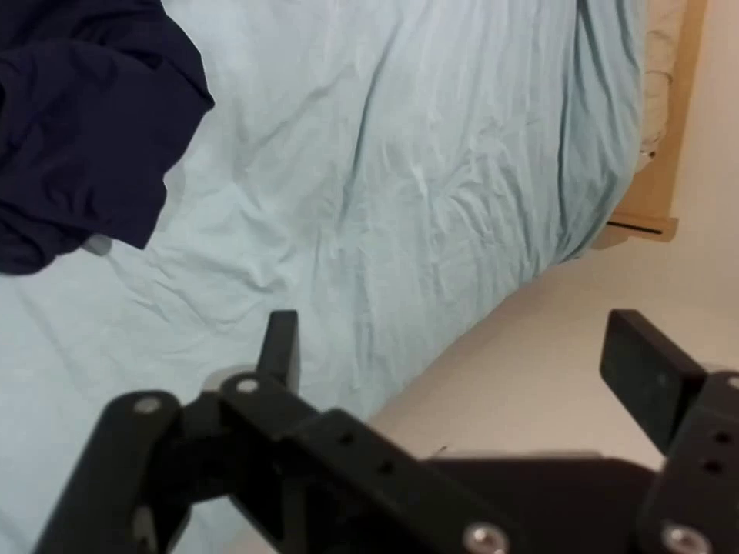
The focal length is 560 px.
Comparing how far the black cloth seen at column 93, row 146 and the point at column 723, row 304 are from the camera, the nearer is the black cloth seen at column 93, row 146.
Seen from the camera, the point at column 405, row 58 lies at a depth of 85.6 cm.
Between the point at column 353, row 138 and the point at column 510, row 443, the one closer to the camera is the point at column 353, row 138.
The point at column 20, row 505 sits 57.1 cm from the camera.
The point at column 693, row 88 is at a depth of 135.9 cm.
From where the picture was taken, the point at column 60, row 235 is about 53.0 cm away.
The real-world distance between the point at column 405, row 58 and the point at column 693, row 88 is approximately 87.6 cm.
